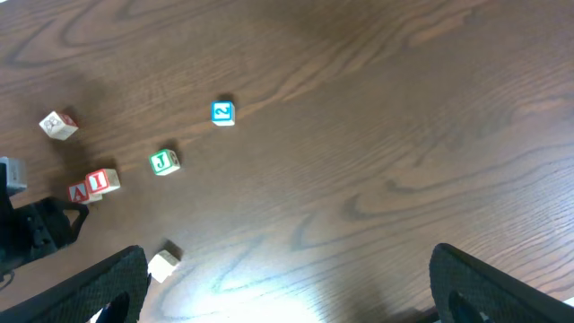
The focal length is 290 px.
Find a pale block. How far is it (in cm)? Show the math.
Location: (102, 180)
Endpoints: (98, 170), (106, 192)
Size in the image = sqrt((106 - 98)^2 + (192 - 170)^2) = 23 px
Actual size ≈ 3.5 cm
Distance = focal length * actual size / size in the image = 290 * 3.5 / 23 = 44.1 cm
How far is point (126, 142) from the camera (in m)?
0.462
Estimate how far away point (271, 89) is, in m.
0.466
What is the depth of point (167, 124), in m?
0.464
